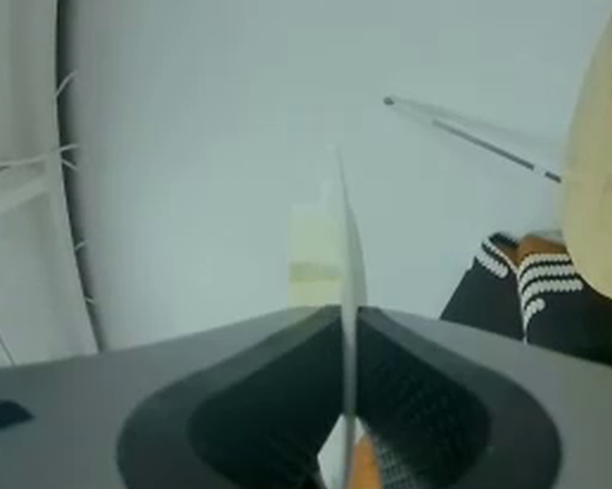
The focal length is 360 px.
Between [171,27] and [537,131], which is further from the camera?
[171,27]

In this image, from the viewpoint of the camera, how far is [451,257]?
1286mm

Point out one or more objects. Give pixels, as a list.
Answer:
- plate [342,236]

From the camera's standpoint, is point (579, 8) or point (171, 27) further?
point (171, 27)

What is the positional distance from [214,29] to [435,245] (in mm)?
1145

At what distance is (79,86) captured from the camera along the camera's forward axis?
1554 millimetres

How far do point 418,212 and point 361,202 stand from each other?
211mm

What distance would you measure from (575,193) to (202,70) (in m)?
1.281

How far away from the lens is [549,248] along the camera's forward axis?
101.9 centimetres

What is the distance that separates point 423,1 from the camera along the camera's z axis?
0.840 metres

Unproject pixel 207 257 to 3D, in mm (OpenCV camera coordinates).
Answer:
(-476, 71, 1782)

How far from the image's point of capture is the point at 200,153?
1460 millimetres

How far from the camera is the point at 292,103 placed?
1184mm

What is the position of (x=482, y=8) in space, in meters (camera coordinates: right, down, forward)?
(0.504, -0.657, 0.788)

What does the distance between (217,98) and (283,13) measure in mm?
430

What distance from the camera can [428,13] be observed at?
2.804ft

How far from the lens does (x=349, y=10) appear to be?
0.936m

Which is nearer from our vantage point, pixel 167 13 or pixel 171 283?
pixel 167 13
